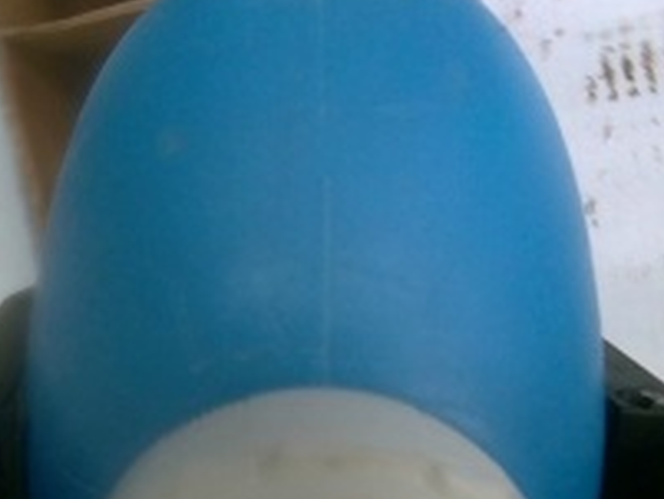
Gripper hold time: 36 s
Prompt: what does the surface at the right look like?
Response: White with dark brownish marks

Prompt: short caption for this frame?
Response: Close-up of a smooth, rounded object

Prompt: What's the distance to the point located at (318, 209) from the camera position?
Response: 68 millimetres or so.

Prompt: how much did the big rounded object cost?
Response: Can't tell its price from the photo.

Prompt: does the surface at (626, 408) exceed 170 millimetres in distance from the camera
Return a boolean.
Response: false

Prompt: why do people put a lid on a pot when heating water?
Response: It traps heat and steam so the water boils faster.

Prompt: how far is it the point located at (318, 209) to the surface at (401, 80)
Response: The distance is about 17 millimetres.

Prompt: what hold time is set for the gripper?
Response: 36 s

